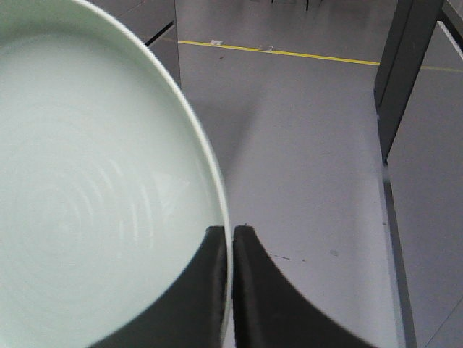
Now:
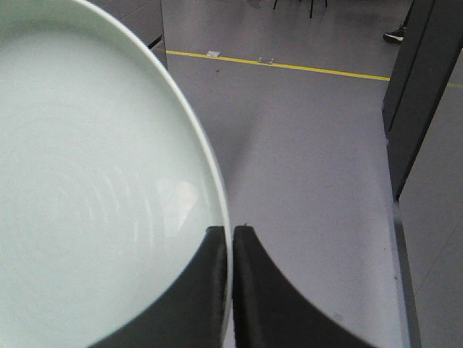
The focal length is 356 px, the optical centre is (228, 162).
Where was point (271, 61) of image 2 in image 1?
[271, 48]
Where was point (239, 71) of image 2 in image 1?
[241, 57]
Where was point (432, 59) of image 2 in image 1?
[415, 37]
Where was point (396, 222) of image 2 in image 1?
[385, 181]
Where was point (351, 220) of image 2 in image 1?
[346, 180]
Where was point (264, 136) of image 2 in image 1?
[266, 113]
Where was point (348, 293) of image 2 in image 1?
[343, 236]
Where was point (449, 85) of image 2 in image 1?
[427, 54]
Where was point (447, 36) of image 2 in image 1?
[427, 15]
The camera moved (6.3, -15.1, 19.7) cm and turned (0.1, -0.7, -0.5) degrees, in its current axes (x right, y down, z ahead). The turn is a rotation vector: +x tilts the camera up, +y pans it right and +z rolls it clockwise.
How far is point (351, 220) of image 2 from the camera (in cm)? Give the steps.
Match in image 1: (346, 180)
Lens distortion: small
With the camera's turn undone = (346, 180) rotated by (-0.1, 0.7, 0.5) degrees = (351, 182)
Disparity in y = 182 − 220 = -38 px
Pixels from centre = 182 − 162 = 20 px
Depth = (focal length × move down − pixels from centre × move ahead) ÷ disparity = (356 × (-15.1) − 20 × 19.7) ÷ (-38) = (-5375.6 − 394) ÷ (-38) = -5769.6 ÷ (-38) = 151.8 cm
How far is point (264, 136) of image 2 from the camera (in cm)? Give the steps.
Match in image 1: (266, 113)
Lens distortion: small
With the camera's turn undone = (266, 113) rotated by (-0.1, 0.7, 0.5) degrees = (271, 114)
Disparity in y = 114 − 136 = -22 px
Pixels from centre = 114 − 162 = -48 px
Depth = (focal length × move down − pixels from centre × move ahead) ÷ disparity = (356 × (-15.1) − (-48) × 19.7) ÷ (-22) = (-5375.6 − (-945.6)) ÷ (-22) = -4430 ÷ (-22) = 201.4 cm
